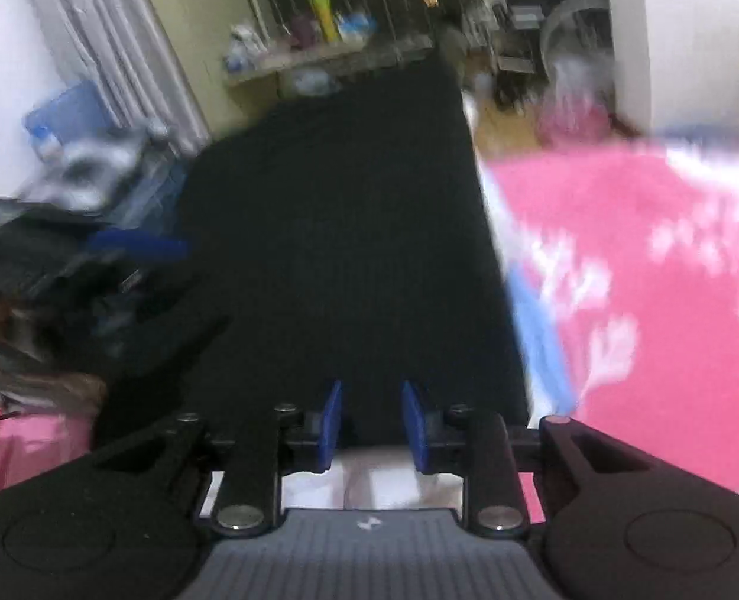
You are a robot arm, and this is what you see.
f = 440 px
is the spot at pixel (421, 70) further away than 41 cm from cam
No.
Depth estimate for the spot at pixel (219, 561), please.
About 4.8 cm.
Tell me how far into the scene the spot at pixel (644, 186) sits, measured from the camera.
Estimated at 34.5 cm.
I'd like the distance from the camera to the spot at pixel (216, 362).
Somewhere near 23.1 cm.
So how far away from us is the spot at pixel (289, 125) in this picture?
Depth: 33.0 cm.
